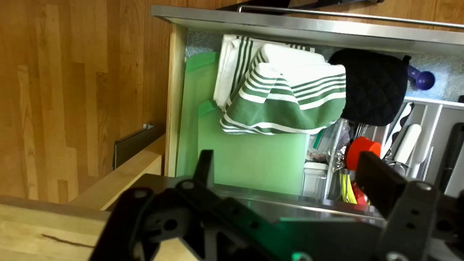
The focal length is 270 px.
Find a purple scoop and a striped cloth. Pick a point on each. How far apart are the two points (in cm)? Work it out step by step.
Purple scoop: at (424, 80), depth: about 63.7 cm
Striped cloth: at (290, 103), depth: about 56.8 cm
Gap in the image plane: about 34.2 cm
Depth gap = 63.7 - 56.8 = 6.9 cm
Distance = sqrt(gap in the image plane^2 + depth gap^2) = sqrt(34.2^2 + 6.9^2) = 34.9 cm
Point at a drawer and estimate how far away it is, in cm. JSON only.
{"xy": [307, 25], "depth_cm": 48.0}
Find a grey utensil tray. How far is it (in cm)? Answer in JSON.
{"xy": [446, 117], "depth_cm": 65.8}
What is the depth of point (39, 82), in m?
1.31
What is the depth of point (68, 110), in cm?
133.1
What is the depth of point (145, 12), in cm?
117.5
